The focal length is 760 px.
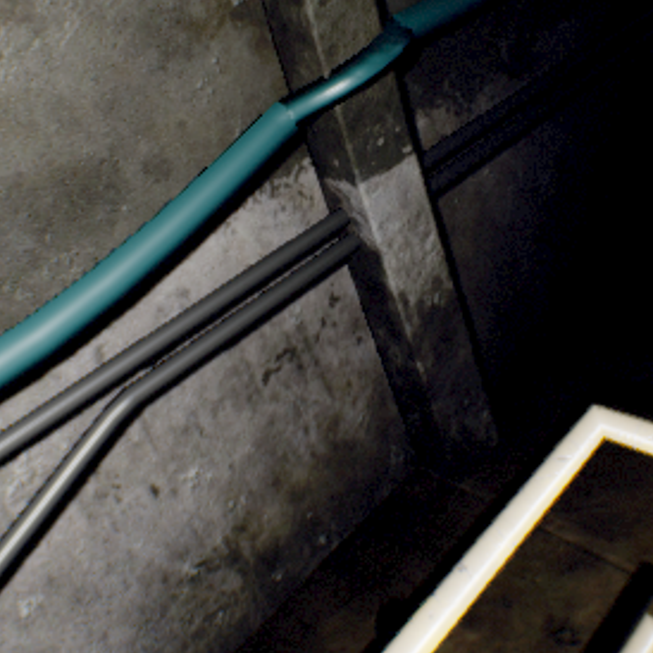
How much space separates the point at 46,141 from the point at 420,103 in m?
1.39

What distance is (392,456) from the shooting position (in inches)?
121

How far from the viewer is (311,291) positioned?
104 inches

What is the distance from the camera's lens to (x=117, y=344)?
2.24 metres

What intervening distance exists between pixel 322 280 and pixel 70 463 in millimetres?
976

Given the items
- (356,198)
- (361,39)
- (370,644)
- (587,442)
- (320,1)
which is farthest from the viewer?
(370,644)

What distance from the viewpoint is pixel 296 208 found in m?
2.51

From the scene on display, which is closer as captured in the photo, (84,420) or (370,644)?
(84,420)

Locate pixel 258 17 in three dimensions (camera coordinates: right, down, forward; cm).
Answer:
(-21, -94, 220)

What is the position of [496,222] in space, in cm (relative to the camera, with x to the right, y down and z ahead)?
(73, -46, 318)

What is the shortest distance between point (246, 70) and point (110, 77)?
17.1 inches

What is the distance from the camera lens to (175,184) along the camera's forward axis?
2.20 meters

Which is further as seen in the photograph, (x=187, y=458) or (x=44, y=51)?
(x=187, y=458)

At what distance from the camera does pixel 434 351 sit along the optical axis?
9.09 ft

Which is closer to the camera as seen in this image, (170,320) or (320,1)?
(320,1)

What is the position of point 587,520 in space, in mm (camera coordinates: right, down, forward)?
(882, 621, 2672)

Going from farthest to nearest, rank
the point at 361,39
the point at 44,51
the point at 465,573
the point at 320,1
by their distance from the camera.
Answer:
1. the point at 361,39
2. the point at 320,1
3. the point at 44,51
4. the point at 465,573

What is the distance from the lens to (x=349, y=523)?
9.84ft

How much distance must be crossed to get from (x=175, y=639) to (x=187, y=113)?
1.62m

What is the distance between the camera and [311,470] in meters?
2.82

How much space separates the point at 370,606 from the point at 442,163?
157cm

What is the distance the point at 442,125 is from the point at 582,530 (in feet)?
4.93

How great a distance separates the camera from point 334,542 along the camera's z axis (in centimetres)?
297
